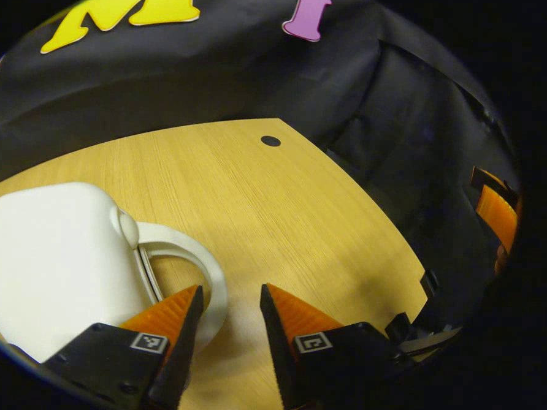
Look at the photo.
Which of the point at 330,261 and the point at 365,136 is at the greater distance from the camera?
(A) the point at 365,136 (B) the point at 330,261
(A)
Which of the point at 303,108 and the point at 194,157 is at the greater distance from the camera?
(A) the point at 194,157 (B) the point at 303,108
(B)
Which of the point at 392,181 and the point at 113,122 is at the greater distance from the camera?
(A) the point at 113,122 (B) the point at 392,181
(B)
The point at 330,261 from the point at 303,108, distance?
(A) 263.5 cm (B) 93.8 cm (C) 56.0 cm (D) 157.2 cm
(C)
What distance separates the point at 233,95 from the camera?
(A) 27.8 cm (B) 74.1 cm (C) 121.1 cm (D) 45.4 cm
(D)
